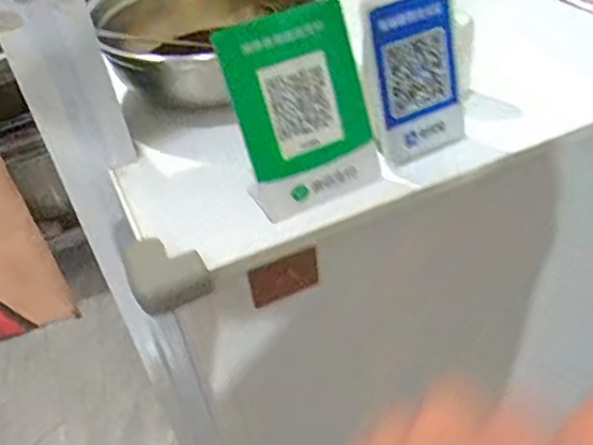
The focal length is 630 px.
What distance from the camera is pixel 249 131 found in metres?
0.515

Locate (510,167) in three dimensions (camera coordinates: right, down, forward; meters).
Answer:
(0.207, -0.054, 0.599)

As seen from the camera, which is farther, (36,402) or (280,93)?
(36,402)

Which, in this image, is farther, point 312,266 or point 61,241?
point 61,241

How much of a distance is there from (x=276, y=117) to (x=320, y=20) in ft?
0.292

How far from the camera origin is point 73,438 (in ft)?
5.629

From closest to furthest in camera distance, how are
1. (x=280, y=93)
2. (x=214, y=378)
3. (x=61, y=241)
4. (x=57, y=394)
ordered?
(x=280, y=93)
(x=214, y=378)
(x=61, y=241)
(x=57, y=394)

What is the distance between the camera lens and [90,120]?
589 millimetres

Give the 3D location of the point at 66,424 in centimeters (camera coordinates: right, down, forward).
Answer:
(-62.2, 54.8, 172.6)

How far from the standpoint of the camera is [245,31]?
1.660ft

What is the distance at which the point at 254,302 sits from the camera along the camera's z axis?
22.62 inches

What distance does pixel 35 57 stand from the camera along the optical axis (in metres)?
0.537

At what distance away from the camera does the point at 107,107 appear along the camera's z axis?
0.591 meters

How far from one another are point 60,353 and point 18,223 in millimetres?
1180

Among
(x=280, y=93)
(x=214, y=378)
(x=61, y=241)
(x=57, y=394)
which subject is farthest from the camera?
(x=57, y=394)

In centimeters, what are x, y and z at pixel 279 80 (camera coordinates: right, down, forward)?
(-1.4, -11.8, 52.2)

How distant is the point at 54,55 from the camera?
0.541 metres

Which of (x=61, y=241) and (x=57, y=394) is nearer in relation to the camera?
(x=61, y=241)

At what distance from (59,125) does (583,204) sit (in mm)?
542

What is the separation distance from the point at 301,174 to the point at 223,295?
0.422 feet

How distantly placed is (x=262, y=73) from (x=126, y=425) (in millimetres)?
1437

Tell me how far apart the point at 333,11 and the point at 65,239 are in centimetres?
39.0

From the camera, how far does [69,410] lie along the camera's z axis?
1728mm
